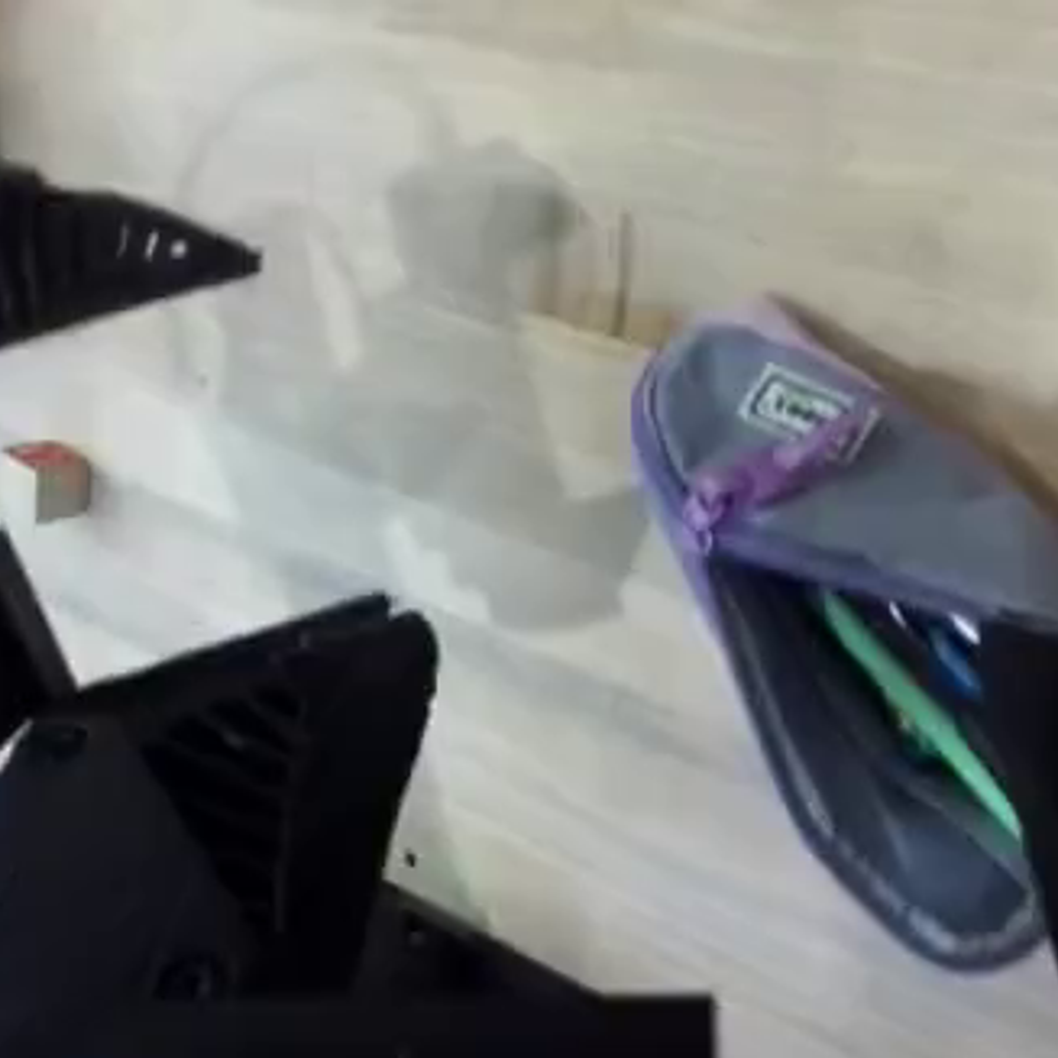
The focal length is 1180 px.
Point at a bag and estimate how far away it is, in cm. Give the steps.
Location: (859, 538)
Opposite edges: (759, 737), (1013, 483)
Size in pixels = √((1013 − 759)² + (737 − 483)²) = 359 px
True size ≈ 10.6 cm
Distance = focal length × true size / size in pixels = 1180 × 10.6 / 359 = 34.8 cm
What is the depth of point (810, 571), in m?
0.326
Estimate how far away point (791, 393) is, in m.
0.365
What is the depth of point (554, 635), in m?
0.494
